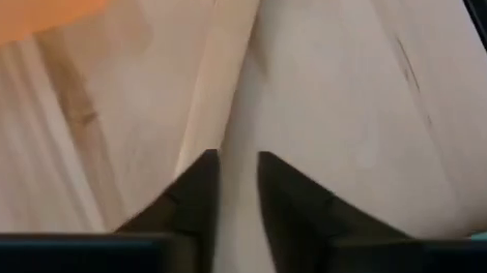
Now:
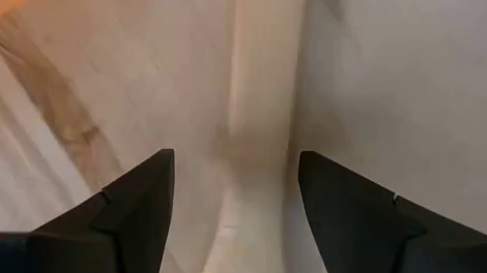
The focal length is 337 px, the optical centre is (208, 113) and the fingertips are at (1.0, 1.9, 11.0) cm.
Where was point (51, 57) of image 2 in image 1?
[76, 62]
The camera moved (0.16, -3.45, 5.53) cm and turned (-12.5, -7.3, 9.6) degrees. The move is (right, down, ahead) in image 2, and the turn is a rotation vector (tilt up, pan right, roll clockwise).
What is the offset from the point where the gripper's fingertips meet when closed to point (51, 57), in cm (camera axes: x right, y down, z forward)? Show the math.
Same point in image 1: (76, 62)
Lens distortion: small
With the camera's turn undone = (76, 62) rotated by (12.5, 7.3, -9.6) degrees = (105, 7)
Shift in x = 105 - 51 = 54 px
Pixels from centre = 105 - 208 = -103 px
Depth = (focal length * move right - pixels from centre * move ahead) / shift = (337 * 0.16 - (-103) * 5.53) / 54 = (53.92 - (-569.59)) / 54 = 623.51 / 54 = 11.5 cm
Right of the camera = (x - centre x) * depth / focal length = (51 - 208) * 11.5 / 337 = -5.4 cm
Down from the camera = (y - centre y) * depth / focal length = (57 - 113) * 11.5 / 337 = -1.9 cm
Offset = (right, down, depth) - fingertips = (-5.4, -1.9, 11.5) - (1.0, 1.9, 11.0) = (-6.4, -3.8, 0.5) cm
If I closed now, would that point be between the fingertips? no
